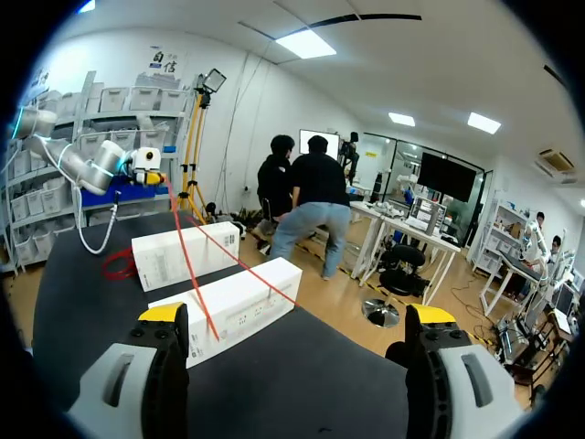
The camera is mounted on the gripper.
**Question:** Give me the depth of the spot at (x=335, y=68). Report lengths in m.
**Answer:** 2.23 metres

**Question:** Which object has the greater depth, the spot at (x=419, y=245) or the spot at (x=203, y=156)?
**Answer:** the spot at (x=419, y=245)

**Question:** camera to the spot at (x=271, y=285) distance pls
Report lengths in m.
**Answer:** 0.31 metres

**Question:** What is the direct line distance between the spot at (x=271, y=285) and the spot at (x=453, y=155)? Report lengths in m.
**Answer:** 6.20 metres

**Question:** Which of the two, the spot at (x=317, y=179) or the spot at (x=227, y=164), is further from the camera?
**Answer:** the spot at (x=227, y=164)

**Question:** Camera-to-spot at (x=453, y=155) range? Report lengths in m.
**Answer:** 3.94 metres

**Question:** How far do you reckon the spot at (x=317, y=179) is from the spot at (x=419, y=245)? Report lengths in m.
**Answer:** 2.48 metres

